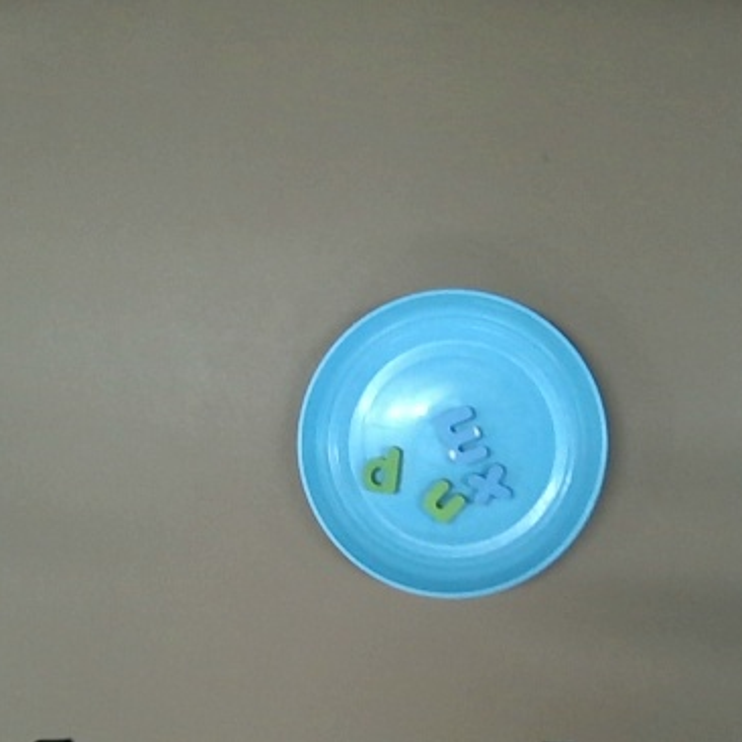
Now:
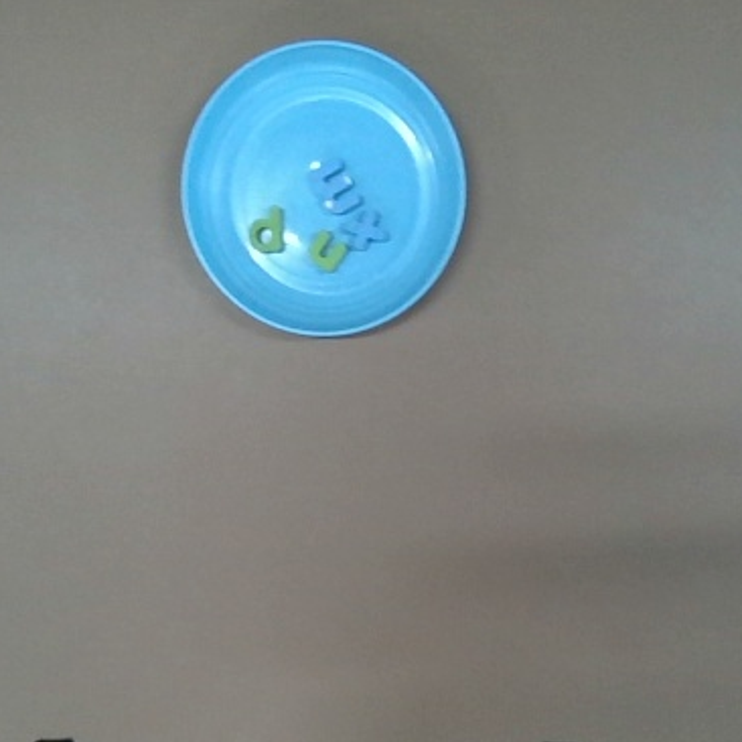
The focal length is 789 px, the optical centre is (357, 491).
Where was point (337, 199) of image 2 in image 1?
[462, 450]
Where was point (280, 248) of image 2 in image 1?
[394, 490]
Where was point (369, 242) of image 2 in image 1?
[492, 498]
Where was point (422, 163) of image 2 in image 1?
[561, 425]
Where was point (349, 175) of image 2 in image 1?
[479, 425]
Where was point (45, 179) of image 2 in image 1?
[169, 386]
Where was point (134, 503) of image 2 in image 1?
[207, 721]
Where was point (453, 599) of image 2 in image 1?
out of view
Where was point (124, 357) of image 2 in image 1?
[219, 573]
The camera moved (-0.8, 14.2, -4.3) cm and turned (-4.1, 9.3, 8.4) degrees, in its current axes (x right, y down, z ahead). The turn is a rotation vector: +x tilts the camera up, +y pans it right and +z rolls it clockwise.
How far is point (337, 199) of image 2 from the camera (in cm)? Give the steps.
Match in image 1: (462, 450)
Lens distortion: small
With the camera's turn undone = (462, 450) rotated by (4.1, -9.3, -8.4) degrees = (323, 388)
Parallax in y = 388 - 199 = 189 px
Pixels from centre = 388 - 491 = -103 px
Depth = (focal length * move down - pixels from centre * move ahead) / parallax = (789 * 14.2 - (-103) * (-4.3)) / 189 = (11203.8 - 442.9) / 189 = 10760.9 / 189 = 56.9 cm
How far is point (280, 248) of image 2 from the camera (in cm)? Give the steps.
Match in image 1: (394, 490)
Lens distortion: small
With the camera's turn undone = (394, 490) rotated by (4.1, -9.3, -8.4) degrees = (261, 437)
Parallax in y = 437 - 248 = 189 px
Pixels from centre = 437 - 491 = -54 px
Depth = (focal length * move down - pixels from centre * move ahead) / parallax = (789 * 14.2 - (-54) * (-4.3)) / 189 = (11203.8 - 232.2) / 189 = 10971.6 / 189 = 58.1 cm
